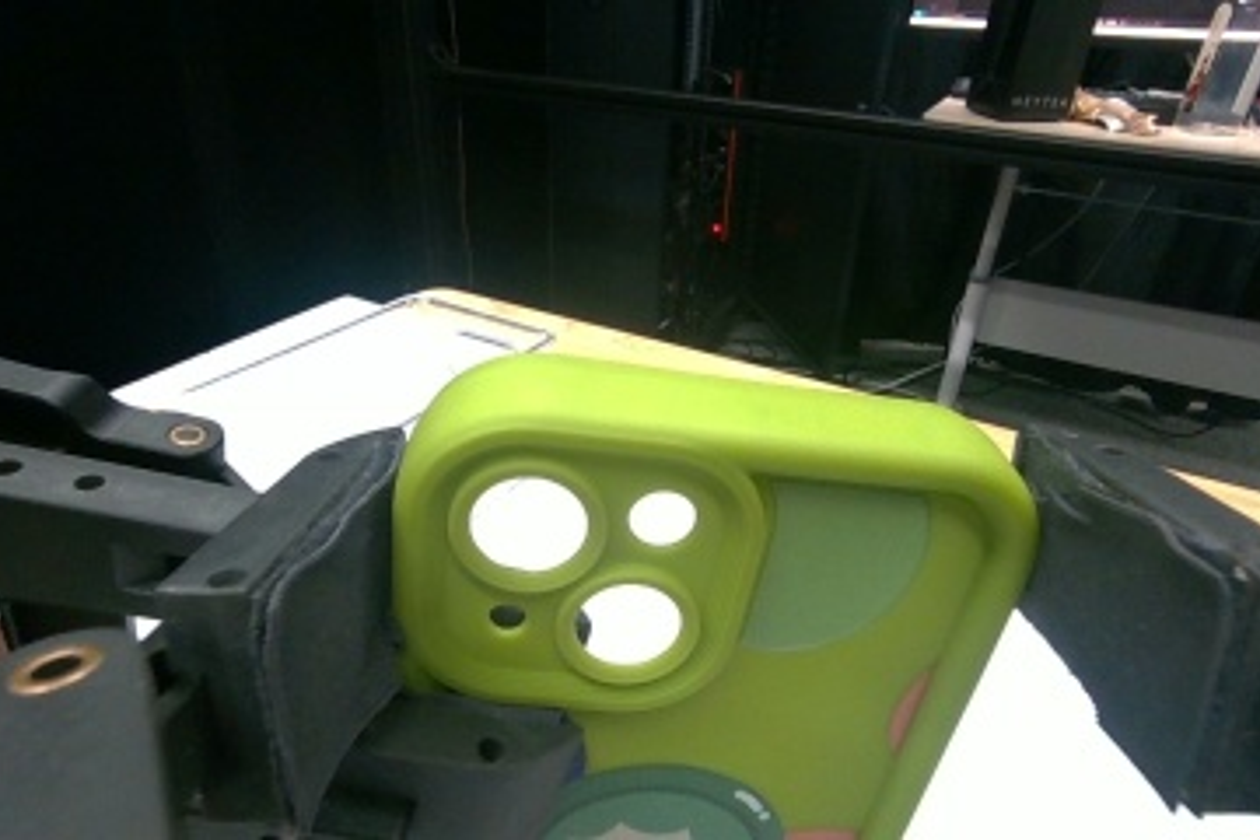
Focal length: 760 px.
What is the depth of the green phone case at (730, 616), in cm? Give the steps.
Real size ≈ 6.7 cm
Endpoints: (396, 574), (989, 650)
Size in pixels = sqrt((989 - 396)^2 + (650 - 574)^2) = 598 px
Distance = focal length * real size / size in pixels = 760 * 6.7 / 598 = 8.5 cm
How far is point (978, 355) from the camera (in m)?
2.030
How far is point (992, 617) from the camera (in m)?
0.086
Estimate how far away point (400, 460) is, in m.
0.082
